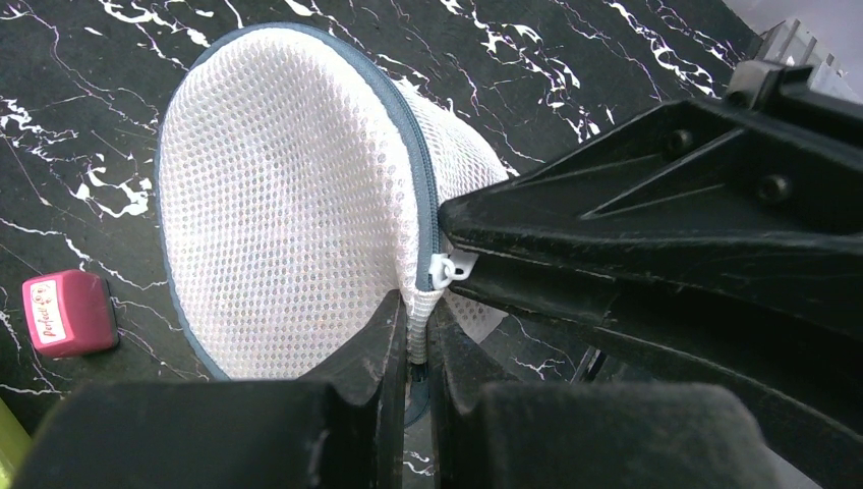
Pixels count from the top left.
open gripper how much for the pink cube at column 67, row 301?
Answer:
About 4.3 centimetres
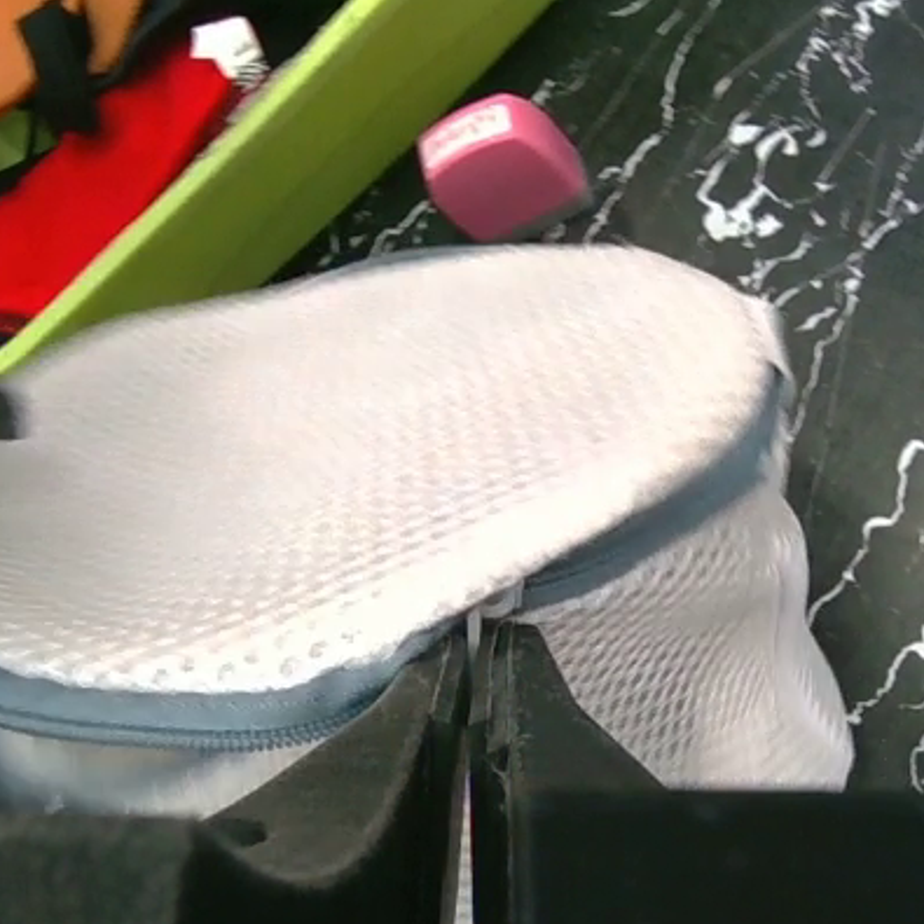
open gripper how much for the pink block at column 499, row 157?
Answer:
About 4.5 centimetres
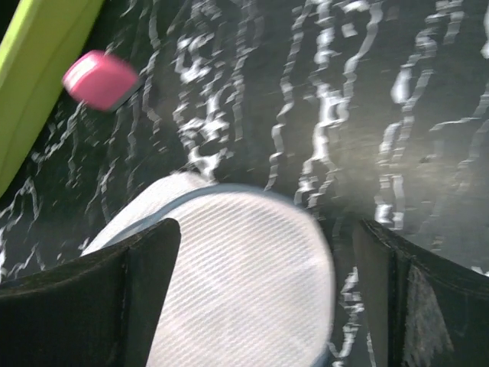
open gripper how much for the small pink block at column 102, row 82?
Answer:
About 5.1 centimetres
